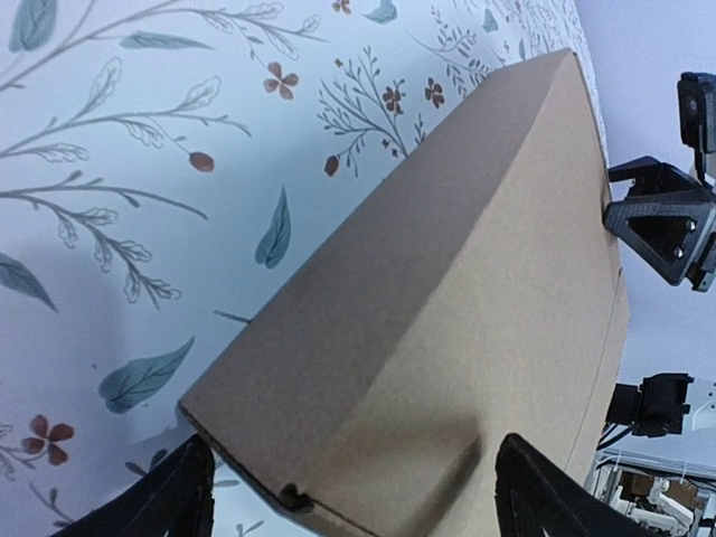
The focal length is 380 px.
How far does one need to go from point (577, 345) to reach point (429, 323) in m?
0.127

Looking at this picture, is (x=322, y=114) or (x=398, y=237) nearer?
(x=398, y=237)

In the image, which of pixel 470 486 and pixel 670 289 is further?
pixel 670 289

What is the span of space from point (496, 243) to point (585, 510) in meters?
0.072

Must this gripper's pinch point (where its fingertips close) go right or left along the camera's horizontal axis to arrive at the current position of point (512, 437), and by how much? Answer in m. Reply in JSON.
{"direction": "right", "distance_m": 0.042}

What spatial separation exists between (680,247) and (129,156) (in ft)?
0.970

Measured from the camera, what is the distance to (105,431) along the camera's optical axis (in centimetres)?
8.3

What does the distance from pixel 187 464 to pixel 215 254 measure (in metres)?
0.059

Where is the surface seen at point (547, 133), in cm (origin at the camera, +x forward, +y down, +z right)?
(14.0, -5.4, 8.1)

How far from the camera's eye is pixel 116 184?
8.6 cm

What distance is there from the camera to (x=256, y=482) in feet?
0.206

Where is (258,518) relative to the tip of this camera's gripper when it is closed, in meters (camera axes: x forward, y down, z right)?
(0.021, 0.040, -0.035)

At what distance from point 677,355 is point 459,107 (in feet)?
2.423

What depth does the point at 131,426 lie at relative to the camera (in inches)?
3.46

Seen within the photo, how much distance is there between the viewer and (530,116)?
0.136 meters

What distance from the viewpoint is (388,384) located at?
0.238ft

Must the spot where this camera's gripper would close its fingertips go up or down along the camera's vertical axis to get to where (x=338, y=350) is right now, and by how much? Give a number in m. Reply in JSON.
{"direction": "up", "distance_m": 0.033}

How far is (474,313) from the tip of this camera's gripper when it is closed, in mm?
50

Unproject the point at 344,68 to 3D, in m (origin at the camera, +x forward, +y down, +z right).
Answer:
(0.139, -0.078, -0.004)

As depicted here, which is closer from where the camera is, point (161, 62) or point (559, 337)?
point (161, 62)

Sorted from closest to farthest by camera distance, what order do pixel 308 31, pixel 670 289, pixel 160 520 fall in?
pixel 160 520, pixel 308 31, pixel 670 289

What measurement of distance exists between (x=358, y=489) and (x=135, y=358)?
68 millimetres

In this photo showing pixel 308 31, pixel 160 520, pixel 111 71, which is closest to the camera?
pixel 160 520

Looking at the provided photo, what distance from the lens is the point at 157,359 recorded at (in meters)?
0.095

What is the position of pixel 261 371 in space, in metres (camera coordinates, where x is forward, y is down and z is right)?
(0.090, 0.027, -0.023)

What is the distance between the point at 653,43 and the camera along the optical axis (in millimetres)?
466

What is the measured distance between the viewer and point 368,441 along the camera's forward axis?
0.223ft
